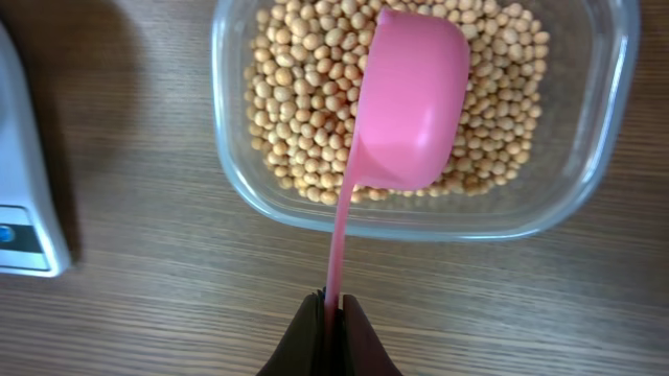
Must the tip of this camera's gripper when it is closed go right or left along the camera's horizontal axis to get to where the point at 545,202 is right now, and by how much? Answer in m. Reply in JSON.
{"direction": "right", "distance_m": 0.091}

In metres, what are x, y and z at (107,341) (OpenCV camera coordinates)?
(-0.191, 0.131, 0.286)

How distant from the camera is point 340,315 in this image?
8.0 cm

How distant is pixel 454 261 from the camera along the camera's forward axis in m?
0.23

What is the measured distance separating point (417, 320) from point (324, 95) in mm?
175

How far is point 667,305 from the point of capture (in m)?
0.21

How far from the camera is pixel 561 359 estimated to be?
0.23 m

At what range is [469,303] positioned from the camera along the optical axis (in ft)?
0.76

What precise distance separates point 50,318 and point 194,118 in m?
0.23

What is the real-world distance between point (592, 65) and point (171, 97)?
0.741ft

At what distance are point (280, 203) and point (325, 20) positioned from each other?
3.23 inches

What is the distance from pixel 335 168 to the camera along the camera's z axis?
0.16 meters

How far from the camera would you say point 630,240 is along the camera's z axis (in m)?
0.21

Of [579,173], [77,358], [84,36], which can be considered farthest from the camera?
[77,358]

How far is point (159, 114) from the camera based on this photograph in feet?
0.74

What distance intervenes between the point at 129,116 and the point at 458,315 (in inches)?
10.47

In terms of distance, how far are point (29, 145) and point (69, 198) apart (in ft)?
0.15

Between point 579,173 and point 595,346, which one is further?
point 595,346

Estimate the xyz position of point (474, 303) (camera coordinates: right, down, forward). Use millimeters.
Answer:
(99, 80, 232)

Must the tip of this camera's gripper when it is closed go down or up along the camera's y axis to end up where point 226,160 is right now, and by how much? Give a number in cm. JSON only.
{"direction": "up", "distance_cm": 4.7}

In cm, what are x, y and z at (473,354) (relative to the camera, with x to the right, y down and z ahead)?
(10.3, 12.1, 24.3)

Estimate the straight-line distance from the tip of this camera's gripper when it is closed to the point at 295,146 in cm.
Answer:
8.3

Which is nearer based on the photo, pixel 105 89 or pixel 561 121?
pixel 561 121

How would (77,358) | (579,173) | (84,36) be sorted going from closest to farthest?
(579,173)
(84,36)
(77,358)

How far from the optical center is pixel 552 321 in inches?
8.97

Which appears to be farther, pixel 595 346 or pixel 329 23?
pixel 595 346

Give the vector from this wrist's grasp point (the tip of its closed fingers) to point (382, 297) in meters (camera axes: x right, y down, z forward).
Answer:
(0.036, 0.043, 0.145)
